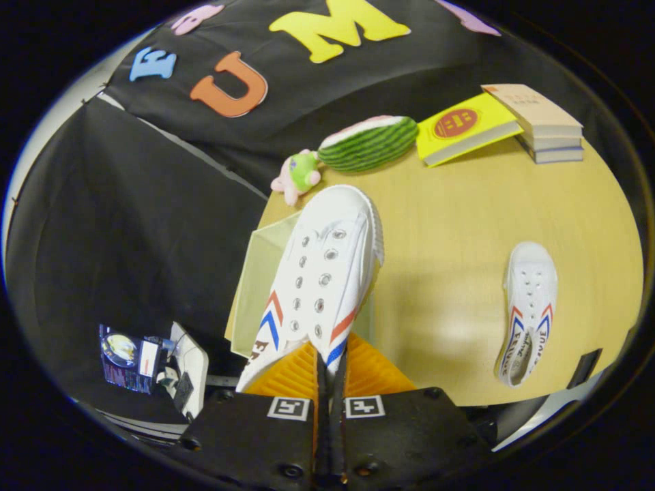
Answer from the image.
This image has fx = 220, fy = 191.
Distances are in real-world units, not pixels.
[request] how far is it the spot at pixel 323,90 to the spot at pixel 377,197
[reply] 46.2 cm
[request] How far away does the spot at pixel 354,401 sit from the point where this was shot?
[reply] 5.8 cm
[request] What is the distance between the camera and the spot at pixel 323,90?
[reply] 53.6 cm
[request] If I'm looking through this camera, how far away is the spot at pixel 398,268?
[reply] 40.3 cm
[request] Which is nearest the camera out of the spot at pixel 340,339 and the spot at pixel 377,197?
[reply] The spot at pixel 340,339
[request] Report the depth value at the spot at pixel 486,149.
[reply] 39.3 cm
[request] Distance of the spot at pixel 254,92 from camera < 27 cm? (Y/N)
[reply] N
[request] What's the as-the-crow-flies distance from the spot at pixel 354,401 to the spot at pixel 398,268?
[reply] 36.8 cm
